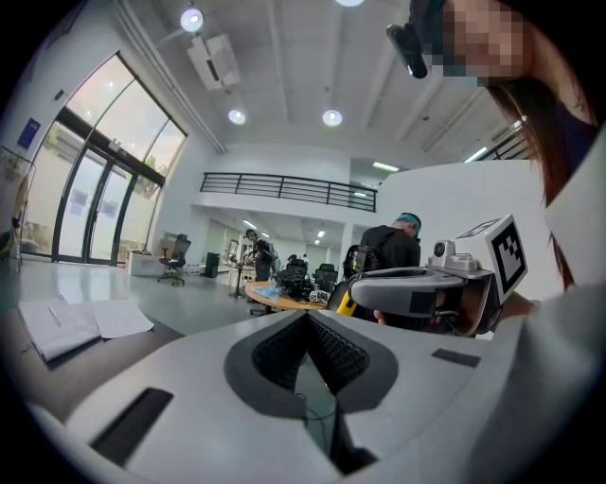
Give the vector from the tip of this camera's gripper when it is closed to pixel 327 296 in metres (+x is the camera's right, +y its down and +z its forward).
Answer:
(0.207, 0.479, 1.184)

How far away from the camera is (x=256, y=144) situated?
458.8 cm

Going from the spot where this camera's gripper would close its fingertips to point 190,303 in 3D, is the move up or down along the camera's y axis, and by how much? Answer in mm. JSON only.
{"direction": "down", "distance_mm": 1100}

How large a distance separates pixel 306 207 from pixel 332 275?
7.105ft

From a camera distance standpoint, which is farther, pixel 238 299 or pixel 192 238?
pixel 192 238

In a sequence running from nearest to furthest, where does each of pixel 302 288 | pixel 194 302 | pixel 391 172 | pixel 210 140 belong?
pixel 302 288
pixel 194 302
pixel 210 140
pixel 391 172

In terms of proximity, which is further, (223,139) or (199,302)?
(223,139)

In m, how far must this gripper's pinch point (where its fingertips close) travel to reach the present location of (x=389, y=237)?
0.93

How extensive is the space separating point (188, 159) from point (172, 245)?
2.84m

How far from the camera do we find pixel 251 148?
470.2cm

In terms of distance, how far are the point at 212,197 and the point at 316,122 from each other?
462.5cm

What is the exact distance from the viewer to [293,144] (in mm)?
4547

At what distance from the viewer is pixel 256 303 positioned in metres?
2.86

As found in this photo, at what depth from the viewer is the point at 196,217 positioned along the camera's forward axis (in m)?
4.57

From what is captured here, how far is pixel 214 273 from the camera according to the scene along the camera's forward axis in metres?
5.28

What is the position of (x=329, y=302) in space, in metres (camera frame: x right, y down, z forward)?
(0.185, 0.450, 0.983)

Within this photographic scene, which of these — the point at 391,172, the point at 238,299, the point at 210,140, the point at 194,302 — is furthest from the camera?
the point at 391,172

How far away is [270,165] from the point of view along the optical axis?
14.916 ft

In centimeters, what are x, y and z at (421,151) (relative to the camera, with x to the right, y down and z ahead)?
(498.9, -379.1, 446.6)

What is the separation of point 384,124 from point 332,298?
633.1cm

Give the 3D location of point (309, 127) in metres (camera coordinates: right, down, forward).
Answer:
(0.174, -4.292, 4.558)

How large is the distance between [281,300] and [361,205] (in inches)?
164.59

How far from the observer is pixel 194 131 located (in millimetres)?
3365

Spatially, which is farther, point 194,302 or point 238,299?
point 238,299

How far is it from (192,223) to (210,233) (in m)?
1.20

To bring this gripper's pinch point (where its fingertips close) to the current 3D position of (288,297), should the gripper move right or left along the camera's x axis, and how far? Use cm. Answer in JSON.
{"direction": "left", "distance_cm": 15.6}

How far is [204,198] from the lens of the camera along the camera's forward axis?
14.088 ft
